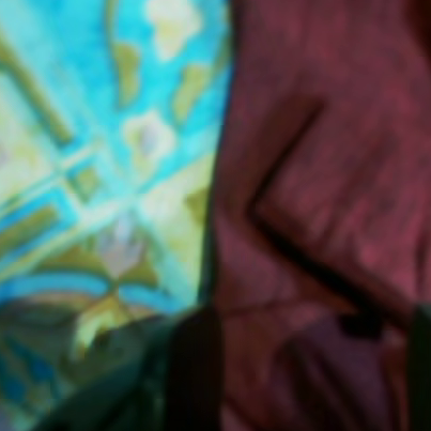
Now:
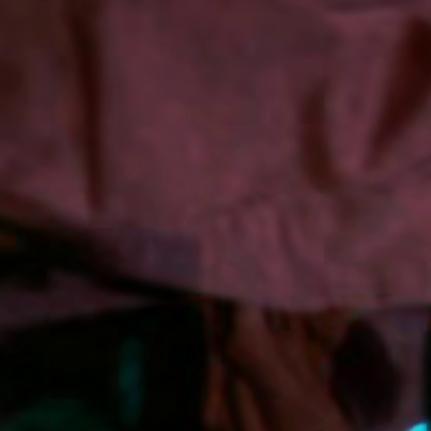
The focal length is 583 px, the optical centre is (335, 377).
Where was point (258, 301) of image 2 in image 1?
out of view
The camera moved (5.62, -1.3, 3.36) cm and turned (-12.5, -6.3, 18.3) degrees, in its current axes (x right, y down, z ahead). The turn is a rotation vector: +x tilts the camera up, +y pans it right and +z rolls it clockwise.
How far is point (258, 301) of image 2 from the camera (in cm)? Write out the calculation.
Match in image 1: out of view, so can't triangulate
Depth by eye ~ 11.7 cm
